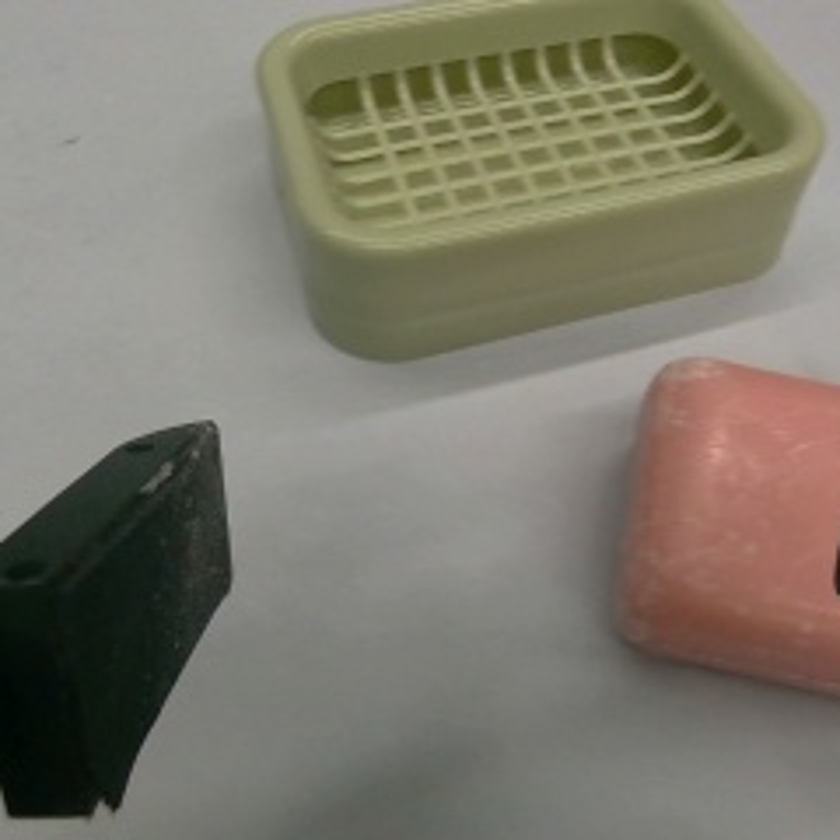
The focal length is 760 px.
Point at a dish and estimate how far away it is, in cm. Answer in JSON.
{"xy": [540, 169], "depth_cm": 18.5}
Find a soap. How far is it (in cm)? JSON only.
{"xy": [785, 526], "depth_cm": 12.4}
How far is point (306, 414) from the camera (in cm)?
16.5
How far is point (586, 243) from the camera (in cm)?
16.1
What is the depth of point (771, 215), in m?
0.173
